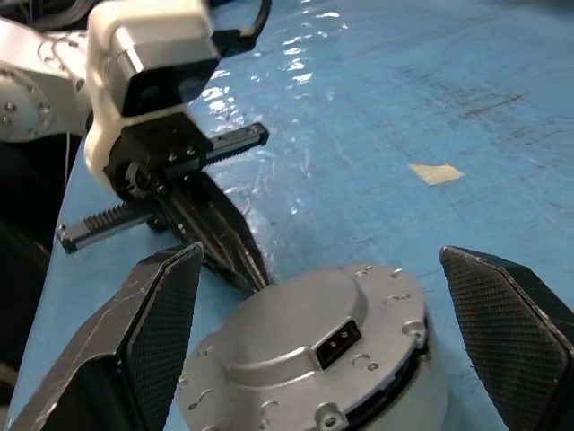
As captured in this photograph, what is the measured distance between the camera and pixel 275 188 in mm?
263

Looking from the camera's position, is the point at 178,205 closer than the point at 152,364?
No

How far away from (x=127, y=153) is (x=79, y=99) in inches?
3.06

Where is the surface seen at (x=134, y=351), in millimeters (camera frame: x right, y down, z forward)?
(-26, 23, 61)

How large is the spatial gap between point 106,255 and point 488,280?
0.784 feet

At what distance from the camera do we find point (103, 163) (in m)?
0.176

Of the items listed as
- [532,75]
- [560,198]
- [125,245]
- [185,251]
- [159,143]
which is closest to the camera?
[185,251]

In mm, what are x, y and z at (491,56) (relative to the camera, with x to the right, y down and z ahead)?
(196, -152, 330)

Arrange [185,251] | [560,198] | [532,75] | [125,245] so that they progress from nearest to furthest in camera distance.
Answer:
[185,251], [560,198], [125,245], [532,75]

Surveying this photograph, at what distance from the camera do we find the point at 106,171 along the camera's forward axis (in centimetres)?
17.8

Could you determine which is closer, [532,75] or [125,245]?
[125,245]

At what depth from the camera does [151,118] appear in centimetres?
17.0

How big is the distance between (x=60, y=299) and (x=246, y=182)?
14.8 cm

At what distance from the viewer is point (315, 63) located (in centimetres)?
39.7

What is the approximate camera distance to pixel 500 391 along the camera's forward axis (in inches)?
2.99

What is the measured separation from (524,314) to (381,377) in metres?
0.036

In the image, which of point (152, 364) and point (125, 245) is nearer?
point (152, 364)

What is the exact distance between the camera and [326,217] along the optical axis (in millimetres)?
231

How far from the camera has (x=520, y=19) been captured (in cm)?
36.0

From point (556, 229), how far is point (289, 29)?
419 mm

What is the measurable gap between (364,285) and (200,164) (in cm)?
10.1

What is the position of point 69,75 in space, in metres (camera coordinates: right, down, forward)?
(-0.124, -0.082, 0.203)

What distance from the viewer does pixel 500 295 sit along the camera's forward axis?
0.075 m
